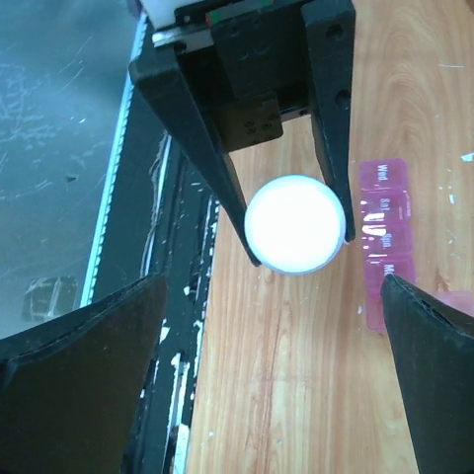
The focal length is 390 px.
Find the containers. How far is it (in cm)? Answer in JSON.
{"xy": [390, 238], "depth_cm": 31.1}
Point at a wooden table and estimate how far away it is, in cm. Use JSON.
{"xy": [450, 118], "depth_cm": 34.9}
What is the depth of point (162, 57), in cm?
15.7
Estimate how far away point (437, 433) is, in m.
0.095
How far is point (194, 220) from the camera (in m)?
0.371
